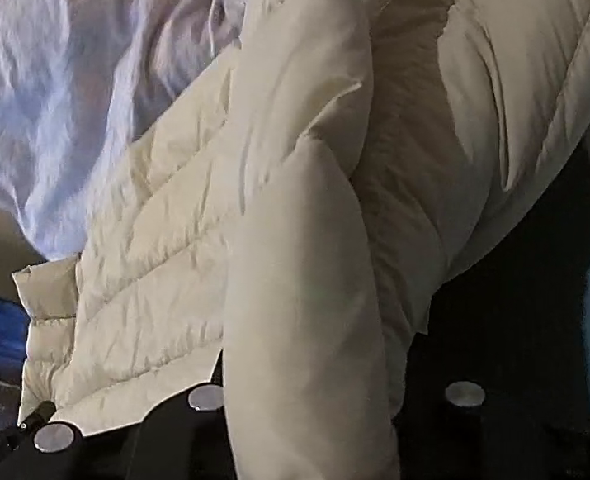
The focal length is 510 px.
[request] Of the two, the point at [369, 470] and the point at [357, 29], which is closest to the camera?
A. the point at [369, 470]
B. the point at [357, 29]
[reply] A
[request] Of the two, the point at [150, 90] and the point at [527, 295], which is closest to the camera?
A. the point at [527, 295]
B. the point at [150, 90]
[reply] A
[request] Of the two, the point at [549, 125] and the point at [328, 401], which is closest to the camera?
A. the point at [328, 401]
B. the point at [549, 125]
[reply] A
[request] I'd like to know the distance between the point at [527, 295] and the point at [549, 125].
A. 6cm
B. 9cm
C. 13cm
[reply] A
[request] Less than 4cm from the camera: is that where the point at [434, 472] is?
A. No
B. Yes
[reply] A
